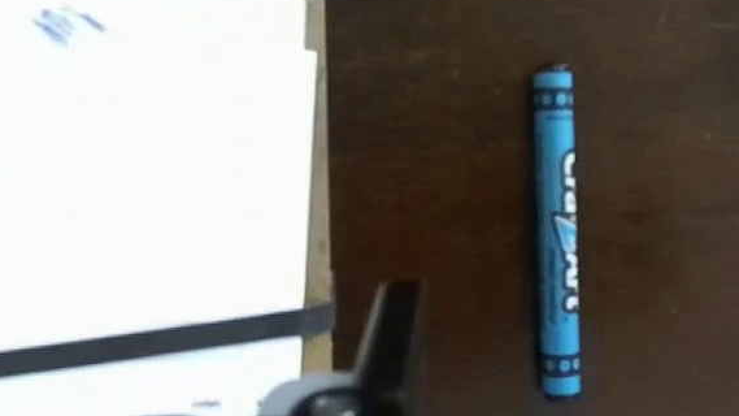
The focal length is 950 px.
Along the camera's viewing axis, the point at column 366, row 16 is 21.1 cm out.
distance from the point at column 203, row 156 to the point at column 366, row 16 is roughly 5.0 cm
Measured from the camera, the point at column 12, row 263 is 18.8 cm away.
The point at column 548, row 290 and the point at column 12, row 263 are 10.9 cm apart.
